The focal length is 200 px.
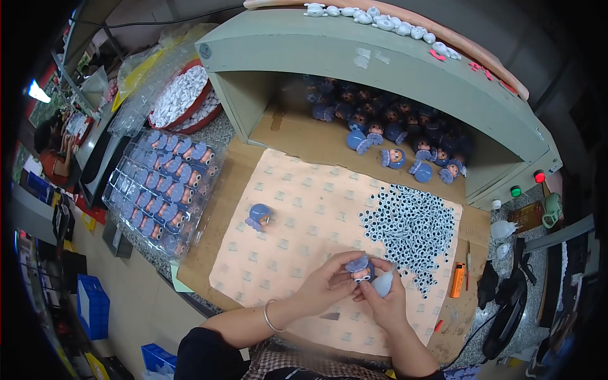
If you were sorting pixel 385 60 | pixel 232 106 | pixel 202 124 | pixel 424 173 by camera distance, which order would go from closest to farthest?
pixel 385 60, pixel 232 106, pixel 424 173, pixel 202 124

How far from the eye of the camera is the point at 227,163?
16.34 inches

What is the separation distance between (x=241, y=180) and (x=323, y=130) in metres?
0.215

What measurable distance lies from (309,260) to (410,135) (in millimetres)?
356

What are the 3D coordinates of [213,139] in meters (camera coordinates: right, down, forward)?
(-0.254, -0.145, 0.449)

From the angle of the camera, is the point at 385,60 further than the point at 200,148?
No

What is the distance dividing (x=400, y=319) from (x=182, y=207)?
1.374 ft

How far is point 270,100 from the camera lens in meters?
0.461

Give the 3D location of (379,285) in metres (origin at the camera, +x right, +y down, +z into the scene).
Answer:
(0.104, 0.136, 0.259)

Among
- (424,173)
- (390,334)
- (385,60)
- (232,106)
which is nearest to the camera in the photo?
(385,60)

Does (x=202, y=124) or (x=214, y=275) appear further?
(x=202, y=124)

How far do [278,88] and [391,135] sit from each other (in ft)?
1.057

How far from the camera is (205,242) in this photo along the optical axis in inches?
13.94

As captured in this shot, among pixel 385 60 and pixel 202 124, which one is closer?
pixel 385 60

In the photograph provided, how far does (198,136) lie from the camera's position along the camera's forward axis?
458 millimetres

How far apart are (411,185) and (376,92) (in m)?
0.250

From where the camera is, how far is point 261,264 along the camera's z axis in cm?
34.3

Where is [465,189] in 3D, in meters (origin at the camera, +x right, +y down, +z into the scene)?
(0.381, -0.014, 0.370)

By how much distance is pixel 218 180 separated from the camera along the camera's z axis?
1.288 ft

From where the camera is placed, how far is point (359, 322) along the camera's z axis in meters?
0.300

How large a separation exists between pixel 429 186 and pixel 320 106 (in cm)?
31.0

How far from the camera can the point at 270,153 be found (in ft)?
1.385

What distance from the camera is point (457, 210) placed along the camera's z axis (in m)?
0.358
